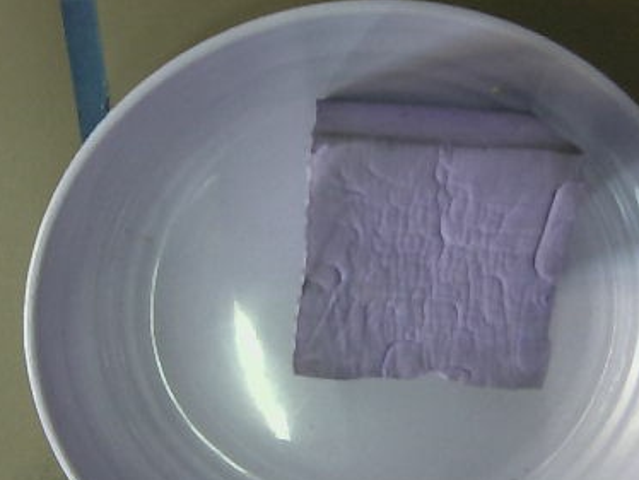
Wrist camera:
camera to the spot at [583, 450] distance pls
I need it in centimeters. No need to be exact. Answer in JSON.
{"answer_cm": 25}
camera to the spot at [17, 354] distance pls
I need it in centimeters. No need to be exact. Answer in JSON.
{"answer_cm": 26}
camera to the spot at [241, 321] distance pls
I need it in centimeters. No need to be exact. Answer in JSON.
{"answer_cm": 25}
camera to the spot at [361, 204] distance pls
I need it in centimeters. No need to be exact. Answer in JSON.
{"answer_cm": 19}
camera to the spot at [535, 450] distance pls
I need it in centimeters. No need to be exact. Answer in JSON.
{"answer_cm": 26}
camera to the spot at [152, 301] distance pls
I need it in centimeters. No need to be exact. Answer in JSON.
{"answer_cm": 24}
